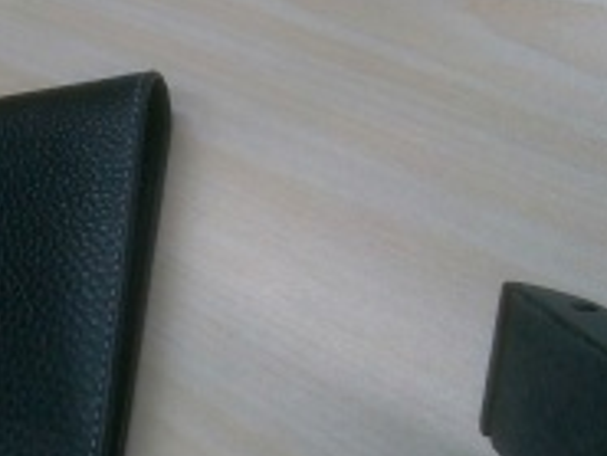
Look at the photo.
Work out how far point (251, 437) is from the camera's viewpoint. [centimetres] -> It's about 14.4 centimetres away.
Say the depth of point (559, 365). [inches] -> The camera is 3.4 inches from point (559, 365).
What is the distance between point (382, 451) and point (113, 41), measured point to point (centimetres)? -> Looks like 14.7 centimetres.
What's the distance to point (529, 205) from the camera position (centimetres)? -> It's about 16.3 centimetres away.
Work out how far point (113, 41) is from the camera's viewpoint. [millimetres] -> 217 millimetres.
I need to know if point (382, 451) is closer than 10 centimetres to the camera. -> Nope
